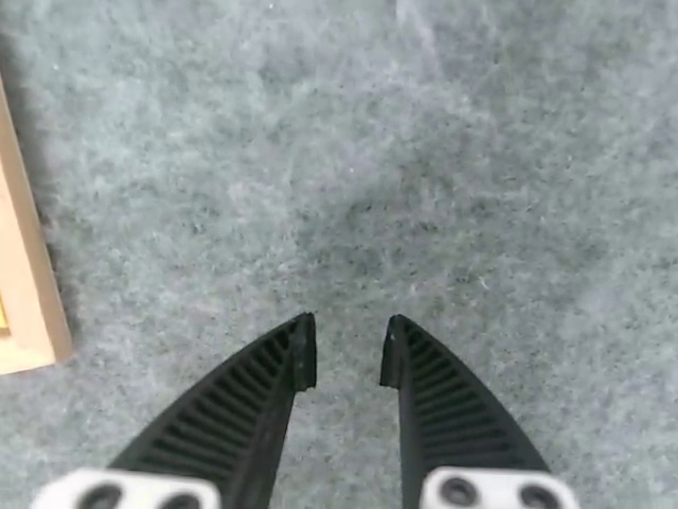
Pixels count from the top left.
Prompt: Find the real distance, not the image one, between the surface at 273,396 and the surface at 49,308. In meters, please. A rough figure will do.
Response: 0.07 m

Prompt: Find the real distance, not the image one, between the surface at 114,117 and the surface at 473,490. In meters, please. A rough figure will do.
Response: 0.12 m

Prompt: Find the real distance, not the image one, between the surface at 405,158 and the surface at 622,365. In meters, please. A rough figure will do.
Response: 0.09 m

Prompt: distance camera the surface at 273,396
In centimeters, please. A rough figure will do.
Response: The camera is 10 cm from the surface at 273,396.

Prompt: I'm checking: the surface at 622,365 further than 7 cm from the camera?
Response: Yes.

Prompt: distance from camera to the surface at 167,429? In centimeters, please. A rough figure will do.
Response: It's about 9 cm away.

